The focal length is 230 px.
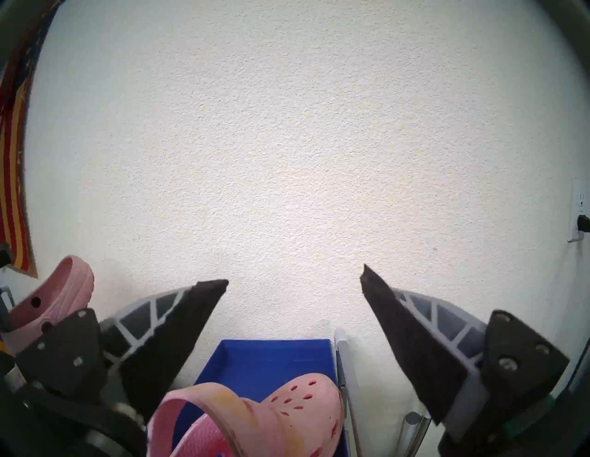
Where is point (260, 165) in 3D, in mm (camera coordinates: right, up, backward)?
(-42, 79, -300)

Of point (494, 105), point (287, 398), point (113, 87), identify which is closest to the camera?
point (287, 398)

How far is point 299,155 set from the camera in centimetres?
29.2

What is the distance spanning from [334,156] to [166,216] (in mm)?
259

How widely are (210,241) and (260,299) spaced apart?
0.114 metres

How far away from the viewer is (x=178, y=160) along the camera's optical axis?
31.0 cm

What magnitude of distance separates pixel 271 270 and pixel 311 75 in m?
0.269

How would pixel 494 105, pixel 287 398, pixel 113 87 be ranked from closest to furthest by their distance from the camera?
pixel 287 398 → pixel 494 105 → pixel 113 87

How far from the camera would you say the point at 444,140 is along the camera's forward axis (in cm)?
26.8

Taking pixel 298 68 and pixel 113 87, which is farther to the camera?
pixel 113 87

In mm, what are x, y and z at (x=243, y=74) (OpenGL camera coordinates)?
(-64, 200, -282)

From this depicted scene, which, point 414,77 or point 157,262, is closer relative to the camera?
point 414,77

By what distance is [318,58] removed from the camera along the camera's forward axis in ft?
0.881

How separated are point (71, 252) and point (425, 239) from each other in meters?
0.614

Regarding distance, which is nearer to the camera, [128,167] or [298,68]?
[298,68]

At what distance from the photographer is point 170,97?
0.296 metres

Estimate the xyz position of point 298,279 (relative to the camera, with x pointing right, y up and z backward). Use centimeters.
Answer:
(1.0, -7.9, -32.1)

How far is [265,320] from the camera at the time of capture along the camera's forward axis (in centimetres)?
33.7

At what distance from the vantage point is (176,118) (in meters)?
0.300

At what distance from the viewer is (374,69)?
264mm

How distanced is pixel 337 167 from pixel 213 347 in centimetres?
34.8

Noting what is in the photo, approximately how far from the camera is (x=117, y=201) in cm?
33.2

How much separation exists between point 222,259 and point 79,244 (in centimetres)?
29.6
